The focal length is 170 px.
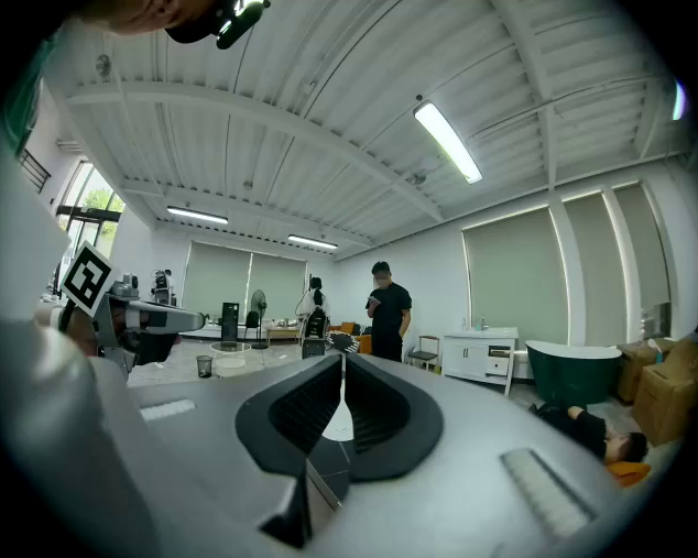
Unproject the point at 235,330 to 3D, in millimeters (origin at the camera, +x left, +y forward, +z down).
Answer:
(2597, 3309, 1210)

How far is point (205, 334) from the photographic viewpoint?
3.237 meters

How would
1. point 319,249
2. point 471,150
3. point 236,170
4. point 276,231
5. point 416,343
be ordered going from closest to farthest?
point 471,150, point 236,170, point 416,343, point 276,231, point 319,249

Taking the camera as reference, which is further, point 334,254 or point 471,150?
point 334,254

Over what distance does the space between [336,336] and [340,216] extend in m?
2.732

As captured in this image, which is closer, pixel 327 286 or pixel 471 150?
pixel 471 150

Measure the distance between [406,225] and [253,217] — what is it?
10.307 feet

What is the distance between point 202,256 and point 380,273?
4.497m

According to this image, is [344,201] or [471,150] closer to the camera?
[471,150]

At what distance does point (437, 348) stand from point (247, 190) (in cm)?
376.7

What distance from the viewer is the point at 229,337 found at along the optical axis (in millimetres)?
3209

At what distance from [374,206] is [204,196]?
2902 mm

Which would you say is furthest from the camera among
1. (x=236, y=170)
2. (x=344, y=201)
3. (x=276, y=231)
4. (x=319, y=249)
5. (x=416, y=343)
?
(x=319, y=249)

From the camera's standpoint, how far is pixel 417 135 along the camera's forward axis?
1.300m

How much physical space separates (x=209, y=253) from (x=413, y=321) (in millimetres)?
5132

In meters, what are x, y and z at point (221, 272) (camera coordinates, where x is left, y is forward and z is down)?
(3.317, 3.730, -0.148)

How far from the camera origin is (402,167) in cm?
177.7

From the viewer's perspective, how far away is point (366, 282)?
13.964ft

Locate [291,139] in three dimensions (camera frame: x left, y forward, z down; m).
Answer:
(0.594, 1.362, -1.449)

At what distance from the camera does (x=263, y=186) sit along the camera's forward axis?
83.02 inches

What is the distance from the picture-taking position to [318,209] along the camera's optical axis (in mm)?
2793

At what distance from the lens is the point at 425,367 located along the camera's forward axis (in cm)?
261.2

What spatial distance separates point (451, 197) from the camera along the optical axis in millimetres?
2212
